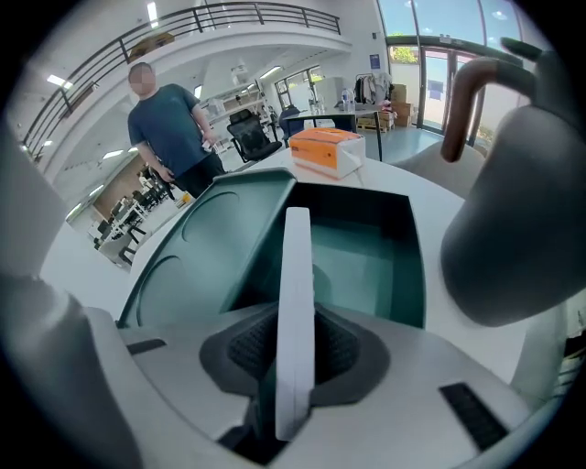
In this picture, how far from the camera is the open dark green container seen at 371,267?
It's 13.6 cm away.
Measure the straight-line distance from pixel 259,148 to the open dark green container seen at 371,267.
About 225.0 cm.
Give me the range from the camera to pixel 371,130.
267.5 cm, roughly.
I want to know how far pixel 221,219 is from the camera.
Roughly 13.3 cm from the viewpoint.
